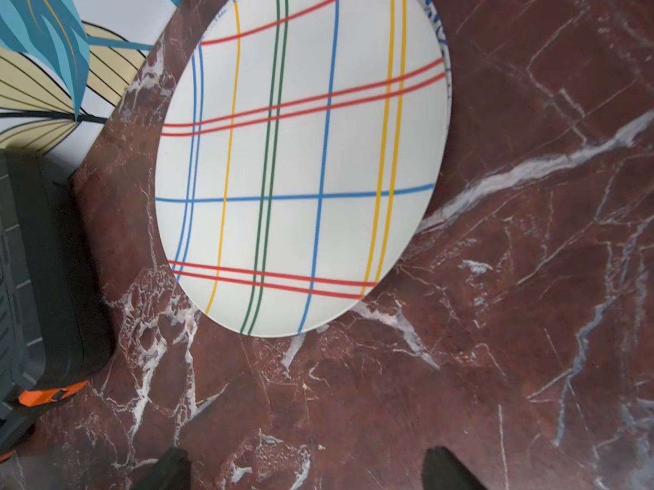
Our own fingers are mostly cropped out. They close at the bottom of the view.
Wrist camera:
How far to the left or right of where the gripper is pointing is the plate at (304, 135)?
left 0.1 inches
Looking at the image, is the tool case at (14, 322) situated on the gripper's left or right?
left
Tell me whether the jaws would still fall short of the plate once pushed 5.3 inches along their axis. Reply YES or NO.
YES
How much reach is still needed along the approach axis to get level with the tool case at (14, 322)?
7.9 inches
Check the wrist cam and decide if the hand goes up or down to aim at the plate.
up
